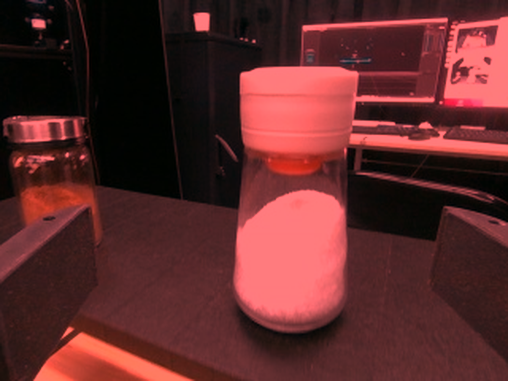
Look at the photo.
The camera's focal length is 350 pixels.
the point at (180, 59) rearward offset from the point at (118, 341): 4.5 feet.
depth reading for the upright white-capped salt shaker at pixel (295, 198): 0.6 feet.
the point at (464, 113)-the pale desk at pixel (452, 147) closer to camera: The pale desk at pixel (452, 147).
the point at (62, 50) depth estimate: 4.3 feet.
